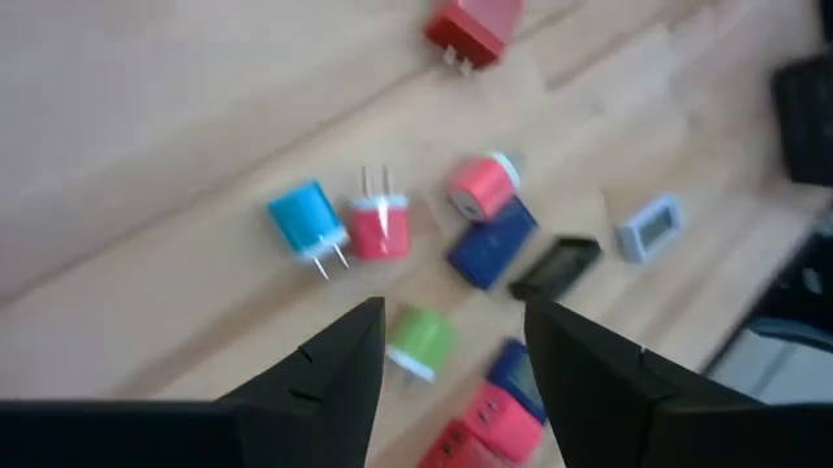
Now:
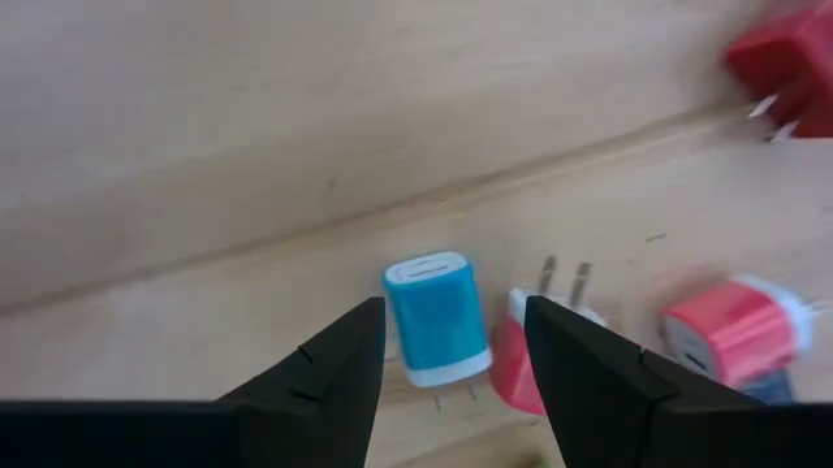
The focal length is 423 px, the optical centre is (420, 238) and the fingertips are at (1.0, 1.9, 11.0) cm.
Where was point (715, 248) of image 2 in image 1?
[462, 142]
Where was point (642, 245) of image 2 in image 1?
[420, 147]
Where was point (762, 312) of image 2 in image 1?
[494, 170]
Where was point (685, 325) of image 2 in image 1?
[459, 190]
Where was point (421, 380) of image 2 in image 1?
[302, 255]
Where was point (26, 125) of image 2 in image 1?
out of view
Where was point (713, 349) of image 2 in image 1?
[474, 195]
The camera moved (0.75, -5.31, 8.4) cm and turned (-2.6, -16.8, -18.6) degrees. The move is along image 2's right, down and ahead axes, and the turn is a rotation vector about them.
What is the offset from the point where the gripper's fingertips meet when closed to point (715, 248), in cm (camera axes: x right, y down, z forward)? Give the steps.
Same point in image 1: (462, 142)
Lens distortion: small
With the camera's turn undone = (462, 142) rotated by (2.6, 16.8, 18.6) degrees = (630, 154)
Parallax in y = 154 − 248 = -94 px
Pixels from centre = 154 − 238 = -84 px
Depth = (focal length × move down − pixels from centre × move ahead) ÷ parallax = (423 × (-5.31) − (-84) × 8.4) ÷ (-94) = (-2246.13 − (-705.6)) ÷ (-94) = -1540.53 ÷ (-94) = 16.4 cm
Right of the camera ≈ 11.6 cm
Down from the camera ≈ 0.4 cm
From the fingertips = (right, down, depth) − fingertips = (11.6, 0.4, 16.4) − (1.0, 1.9, 11.0) = (10.6, -1.5, 5.4) cm
Between the fingers? no
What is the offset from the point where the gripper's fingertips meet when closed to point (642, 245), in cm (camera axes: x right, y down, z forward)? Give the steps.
Same point in image 1: (420, 147)
Lens distortion: small
With the camera's turn undone = (420, 147) rotated by (2.6, 16.8, 18.6) degrees = (581, 147)
Parallax in y = 147 − 245 = -98 px
Pixels from centre = 147 − 238 = -91 px
Depth = (focal length × move down − pixels from centre × move ahead) ÷ parallax = (423 × (-5.31) − (-91) × 8.4) ÷ (-98) = (-2246.13 − (-764.4)) ÷ (-98) = -1481.73 ÷ (-98) = 15.1 cm
Right of the camera = (x − centre x) × depth ÷ focal length = (642 − 420) × 15.1 ÷ 423 = 7.9 cm
Down from the camera = (y − centre y) × depth ÷ focal length = (245 − 238) × 15.1 ÷ 423 = 0.2 cm
From the fingertips = (right, down, depth) − fingertips = (7.9, 0.2, 15.1) − (1.0, 1.9, 11.0) = (6.9, -1.7, 4.1) cm
Between the fingers? no
